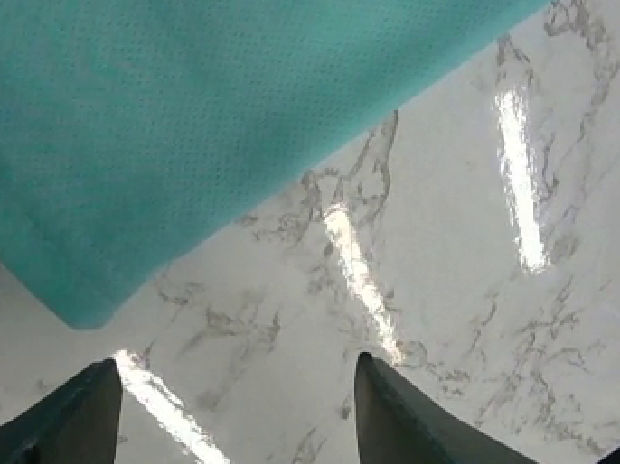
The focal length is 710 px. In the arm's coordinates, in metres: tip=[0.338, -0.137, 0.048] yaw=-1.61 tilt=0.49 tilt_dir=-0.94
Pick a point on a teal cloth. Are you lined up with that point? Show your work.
Teal cloth: pixel (107, 44)
Spot straight below the gripper: (171, 278)
Error right in the picture ≈ -0.011 m
Error up in the picture ≈ 0.061 m
Picture right, in the arm's axes = (cos(yaw), sin(yaw)) = (cos(-1.61), sin(-1.61)) = (-0.039, -0.999)
Picture up, in the arm's axes = (-sin(yaw), cos(yaw)) = (0.999, -0.039)
Move = error right * picture right + error up * picture up = -0.011 * (-0.039, -0.999) + 0.061 * (0.999, -0.039) = (0.061, 0.009) m
Target = tip + move = (0.338, -0.137) + (0.061, 0.009) = (0.399, -0.128) m
Length of the move = sqrt(0.061^2 + 0.009^2) = 0.062 m
Lined up (within 0.02 m)? 0.062 >= 0.02, so no
